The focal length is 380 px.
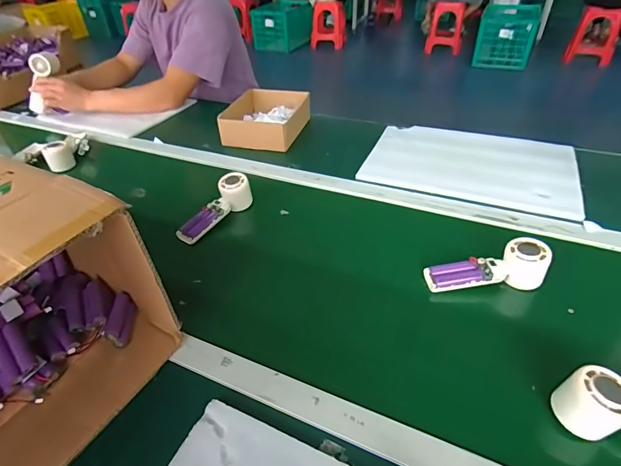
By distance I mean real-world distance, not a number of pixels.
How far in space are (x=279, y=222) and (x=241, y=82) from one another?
0.836m

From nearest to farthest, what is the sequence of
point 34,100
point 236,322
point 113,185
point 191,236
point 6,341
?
1. point 6,341
2. point 236,322
3. point 191,236
4. point 34,100
5. point 113,185

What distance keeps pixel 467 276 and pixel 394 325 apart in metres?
0.148

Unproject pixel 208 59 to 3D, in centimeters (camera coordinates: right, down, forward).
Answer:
(-30.0, -50.8, 111.8)

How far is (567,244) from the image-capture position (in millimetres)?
632

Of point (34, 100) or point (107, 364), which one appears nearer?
point (107, 364)

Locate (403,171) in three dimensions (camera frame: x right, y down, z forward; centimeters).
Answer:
(19.6, -13.0, 82.1)

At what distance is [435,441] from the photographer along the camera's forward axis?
1.337 feet

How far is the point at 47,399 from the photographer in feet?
1.427

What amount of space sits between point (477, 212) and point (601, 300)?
0.243 metres

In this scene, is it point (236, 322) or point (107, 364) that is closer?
point (107, 364)

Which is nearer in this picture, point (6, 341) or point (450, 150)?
point (6, 341)

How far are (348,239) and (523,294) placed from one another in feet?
0.927

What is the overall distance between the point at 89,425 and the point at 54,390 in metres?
0.073

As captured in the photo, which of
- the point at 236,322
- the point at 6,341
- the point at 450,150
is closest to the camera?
the point at 6,341

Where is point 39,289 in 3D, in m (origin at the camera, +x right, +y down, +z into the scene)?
(-0.385, 0.080, 0.530)

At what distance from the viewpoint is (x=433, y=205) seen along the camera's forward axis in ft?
2.372

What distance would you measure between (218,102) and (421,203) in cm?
77.8

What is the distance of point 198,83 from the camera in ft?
3.733

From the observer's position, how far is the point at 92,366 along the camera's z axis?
1.563 feet

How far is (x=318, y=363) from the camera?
2.044 ft

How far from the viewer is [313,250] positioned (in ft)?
2.282

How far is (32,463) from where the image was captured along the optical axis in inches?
15.06
